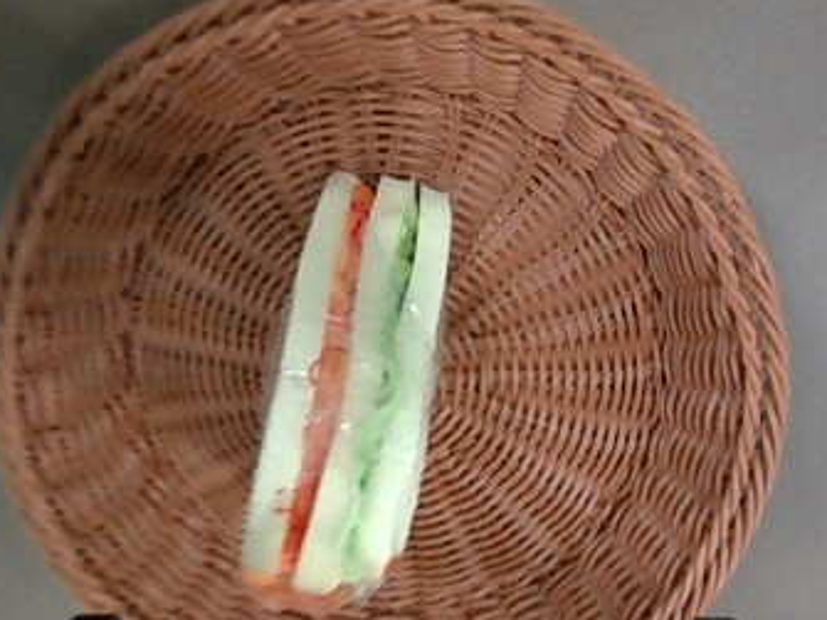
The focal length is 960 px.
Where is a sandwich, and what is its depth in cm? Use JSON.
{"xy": [339, 470], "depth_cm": 29.7}
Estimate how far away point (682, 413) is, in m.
0.38
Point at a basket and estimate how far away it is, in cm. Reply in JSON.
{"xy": [608, 428], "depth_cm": 38.9}
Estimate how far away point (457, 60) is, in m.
0.34
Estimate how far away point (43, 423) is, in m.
0.37
